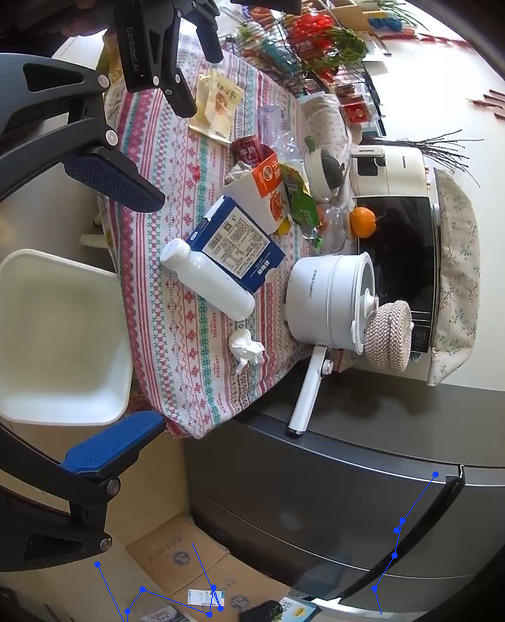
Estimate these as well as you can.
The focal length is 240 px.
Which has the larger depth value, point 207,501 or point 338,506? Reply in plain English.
Seen from the camera, of point 207,501 and point 338,506 the further one is point 207,501.
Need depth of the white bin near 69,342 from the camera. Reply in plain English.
The white bin near 69,342 has a depth from the camera of 37.4 cm.
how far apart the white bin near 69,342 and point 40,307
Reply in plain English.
The white bin near 69,342 and point 40,307 sit about 8.9 cm from each other.
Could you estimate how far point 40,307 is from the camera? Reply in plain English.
The z-distance from the camera to point 40,307 is 32.1 cm.
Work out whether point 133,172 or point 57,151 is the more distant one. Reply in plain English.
Between point 133,172 and point 57,151, the one lying at greater depth is point 133,172.
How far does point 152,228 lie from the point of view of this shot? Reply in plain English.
Relative to the camera, point 152,228 sits at a depth of 28.7 cm.
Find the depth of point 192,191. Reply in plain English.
In camera coordinates, point 192,191 has a depth of 32.5 cm.
